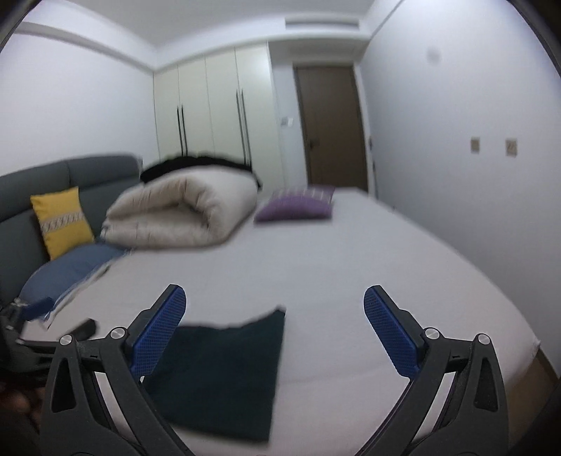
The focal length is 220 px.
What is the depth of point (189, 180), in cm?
90.0
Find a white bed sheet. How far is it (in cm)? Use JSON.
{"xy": [339, 383], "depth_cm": 30.3}
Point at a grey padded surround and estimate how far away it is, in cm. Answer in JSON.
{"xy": [102, 178], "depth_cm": 125.1}
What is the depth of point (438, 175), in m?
1.32
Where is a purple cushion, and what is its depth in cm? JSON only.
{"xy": [301, 203], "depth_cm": 109.8}
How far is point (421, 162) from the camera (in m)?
1.52
